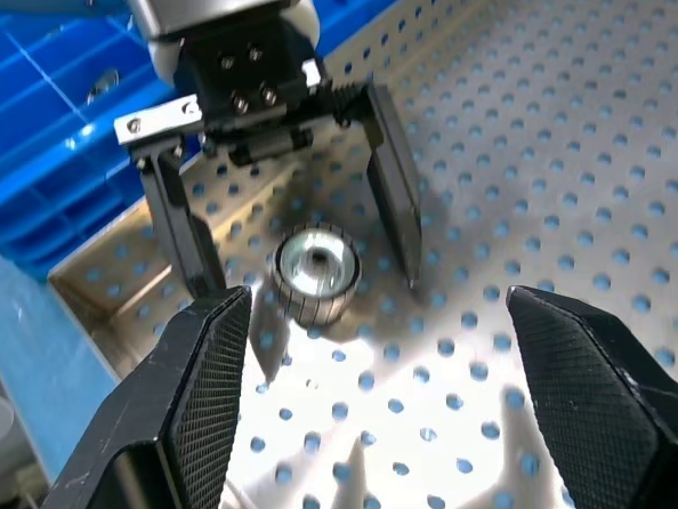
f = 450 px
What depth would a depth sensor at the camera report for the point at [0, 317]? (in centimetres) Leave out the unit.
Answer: 21.5
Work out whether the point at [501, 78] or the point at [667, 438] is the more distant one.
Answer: point at [501, 78]
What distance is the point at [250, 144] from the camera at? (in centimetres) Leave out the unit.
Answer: 19.2
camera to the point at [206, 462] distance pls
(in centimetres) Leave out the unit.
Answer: 7.0
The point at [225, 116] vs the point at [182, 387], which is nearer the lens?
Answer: point at [182, 387]
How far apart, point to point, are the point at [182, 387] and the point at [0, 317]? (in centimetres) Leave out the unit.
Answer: 20.8
